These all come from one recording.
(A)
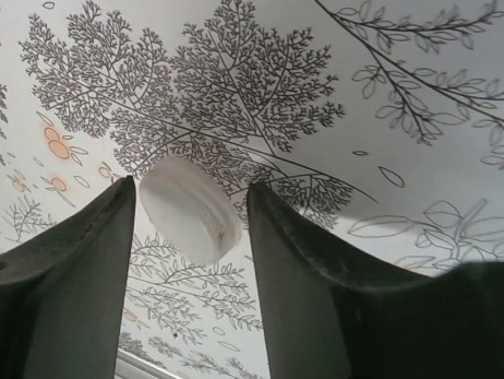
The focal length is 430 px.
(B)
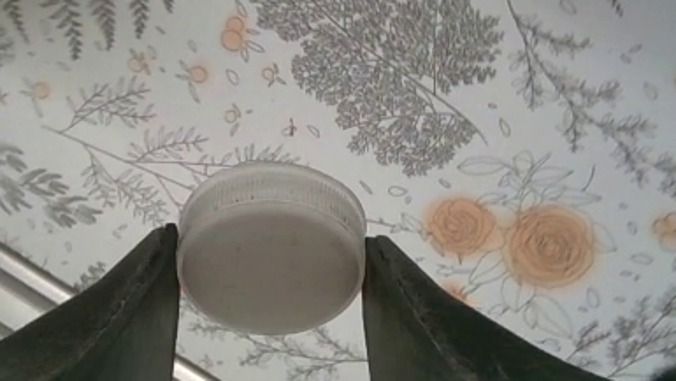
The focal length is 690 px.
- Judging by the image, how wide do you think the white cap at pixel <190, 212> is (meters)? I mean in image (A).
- About 0.041 m across.
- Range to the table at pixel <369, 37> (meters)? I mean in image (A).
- I'd estimate 0.105 m.
